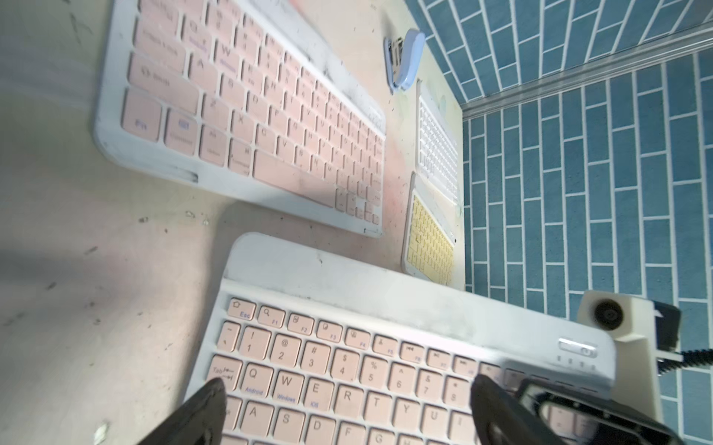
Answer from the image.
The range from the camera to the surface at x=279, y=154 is 7 inches.
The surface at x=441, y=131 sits 20 inches from the camera.
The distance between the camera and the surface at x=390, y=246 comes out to 13 inches.
